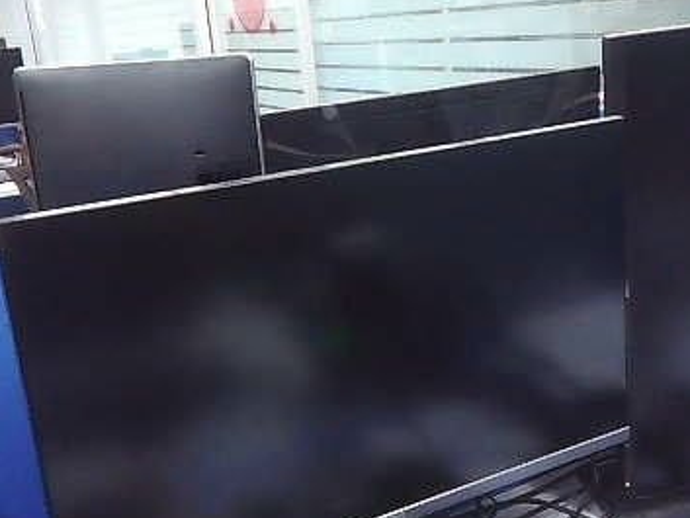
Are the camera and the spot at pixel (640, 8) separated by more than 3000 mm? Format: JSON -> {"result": false}
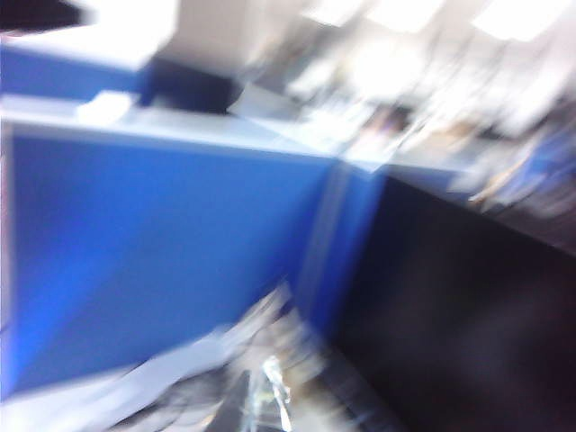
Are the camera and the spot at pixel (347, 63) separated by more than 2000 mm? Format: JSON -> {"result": true}
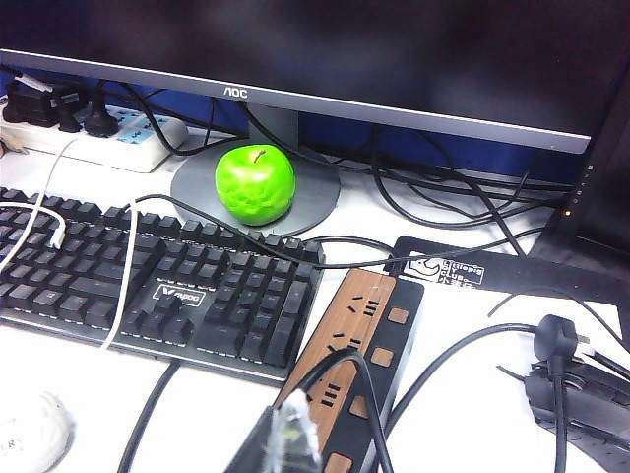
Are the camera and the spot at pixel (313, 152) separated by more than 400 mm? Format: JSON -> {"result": true}
